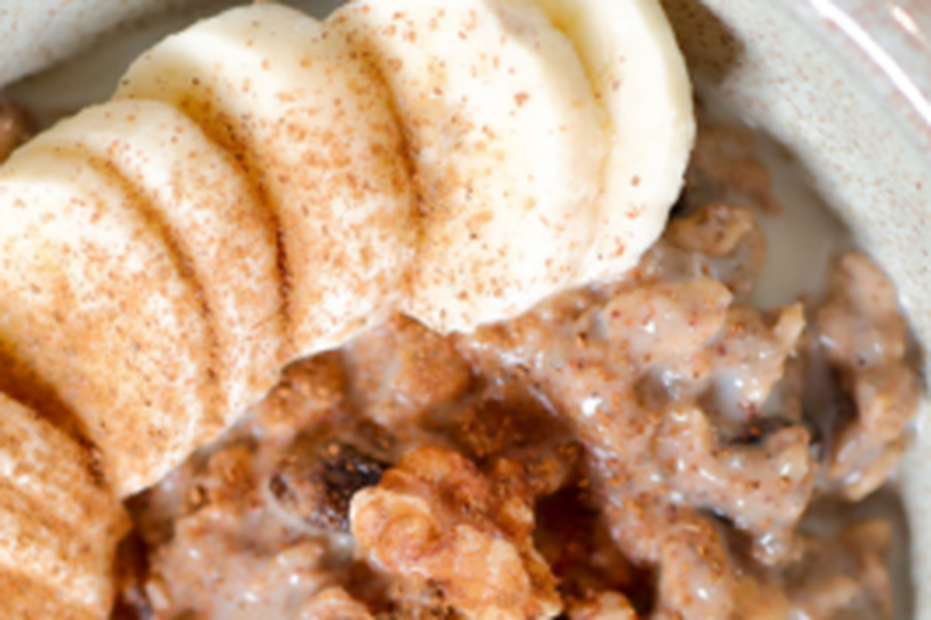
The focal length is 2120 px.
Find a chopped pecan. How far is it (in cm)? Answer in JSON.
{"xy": [460, 544], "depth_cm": 18.8}
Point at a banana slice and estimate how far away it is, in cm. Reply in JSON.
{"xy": [302, 155], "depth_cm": 18.6}
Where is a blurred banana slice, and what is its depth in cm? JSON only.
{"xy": [488, 141], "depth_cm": 18.7}
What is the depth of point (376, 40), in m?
0.188
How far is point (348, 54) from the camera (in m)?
0.189
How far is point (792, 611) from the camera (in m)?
0.205
